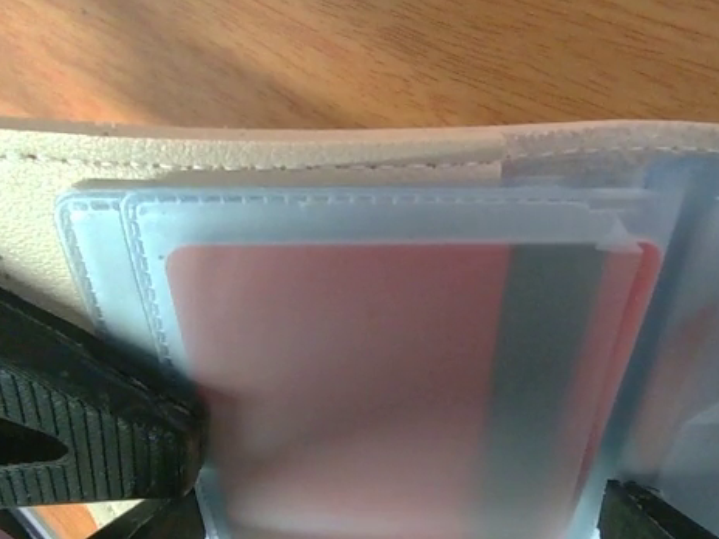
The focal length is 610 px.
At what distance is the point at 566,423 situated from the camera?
0.251 ft

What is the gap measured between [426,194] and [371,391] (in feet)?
0.088

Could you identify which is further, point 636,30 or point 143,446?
point 636,30

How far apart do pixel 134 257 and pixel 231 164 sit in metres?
0.015

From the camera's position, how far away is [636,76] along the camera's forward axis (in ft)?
0.319

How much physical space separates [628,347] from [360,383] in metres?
0.033

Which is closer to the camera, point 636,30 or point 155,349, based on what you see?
point 155,349

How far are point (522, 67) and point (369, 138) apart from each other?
5.7 cm

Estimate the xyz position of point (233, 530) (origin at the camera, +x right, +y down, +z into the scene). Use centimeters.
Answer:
(-2.0, 4.1, 9.4)

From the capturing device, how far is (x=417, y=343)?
0.071m

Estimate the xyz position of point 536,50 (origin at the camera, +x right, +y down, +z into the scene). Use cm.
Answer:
(3.1, -3.8, 10.6)

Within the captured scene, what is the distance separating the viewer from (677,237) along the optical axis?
71 mm

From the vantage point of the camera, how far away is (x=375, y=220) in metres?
0.063

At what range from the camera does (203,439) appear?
0.256 ft

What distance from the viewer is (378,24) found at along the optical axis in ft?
0.409

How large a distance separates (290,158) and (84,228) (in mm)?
23

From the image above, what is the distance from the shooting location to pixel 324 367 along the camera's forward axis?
0.074 metres

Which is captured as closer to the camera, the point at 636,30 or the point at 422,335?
the point at 422,335

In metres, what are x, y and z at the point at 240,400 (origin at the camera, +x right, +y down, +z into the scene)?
(-0.015, 0.017, 0.078)

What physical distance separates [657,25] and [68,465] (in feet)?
0.346

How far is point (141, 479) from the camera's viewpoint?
77 millimetres
